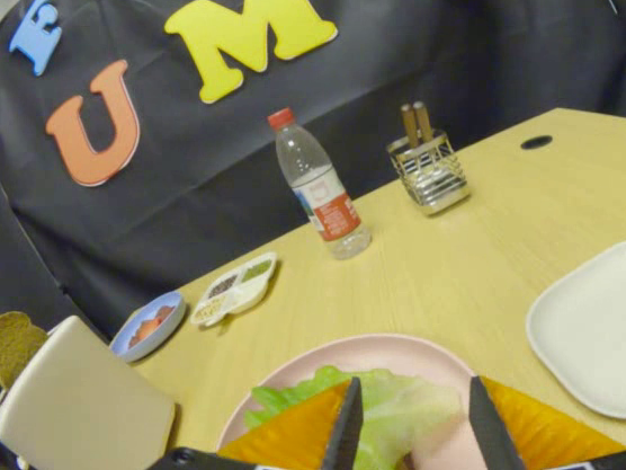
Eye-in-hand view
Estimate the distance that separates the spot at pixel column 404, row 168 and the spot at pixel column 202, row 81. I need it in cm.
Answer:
59.1cm
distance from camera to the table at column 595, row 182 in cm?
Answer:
30.9cm
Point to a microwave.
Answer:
not in view
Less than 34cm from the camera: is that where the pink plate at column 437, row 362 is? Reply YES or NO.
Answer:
YES
